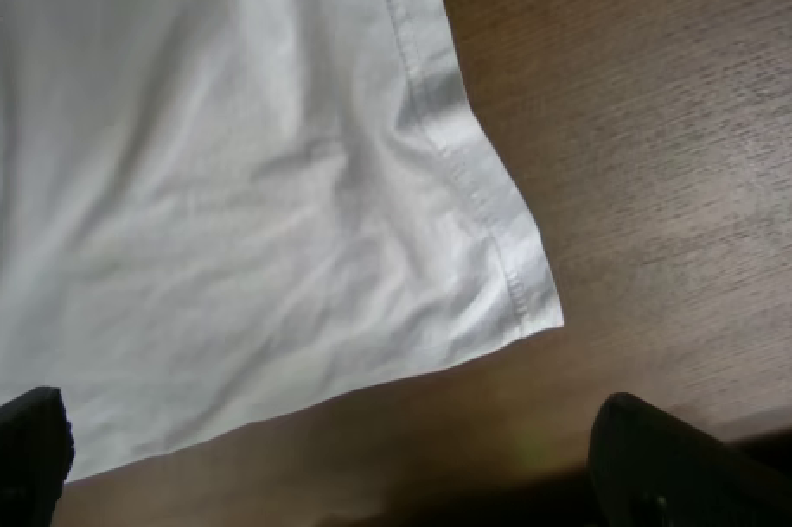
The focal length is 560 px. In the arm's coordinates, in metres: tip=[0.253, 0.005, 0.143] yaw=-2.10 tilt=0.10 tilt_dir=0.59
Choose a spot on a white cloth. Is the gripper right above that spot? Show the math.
White cloth: at (153, 201)
Spot straight below the gripper: (366, 160)
Gap right in the picture ≈ -0.095 m
Gap up in the picture ≈ -0.022 m
Picture right, in the arm's axes = (cos(yaw), sin(yaw)) = (cos(-2.10), sin(-2.10)) = (-0.505, -0.863)
Picture up, in the arm's axes = (-sin(yaw), cos(yaw)) = (0.863, -0.505)
Move = gap right * picture right + gap up * picture up = -0.095 * (-0.505, -0.863) + (-0.022) * (0.863, -0.505) = (0.029, 0.093) m
Target = tip + move = (0.253, 0.005) + (0.029, 0.093) = (0.282, 0.098) m
Length of the move = sqrt(0.029^2 + 0.093^2) = 0.097 m
Lined up (within 0.02 m)? 0.097 >= 0.02, so no
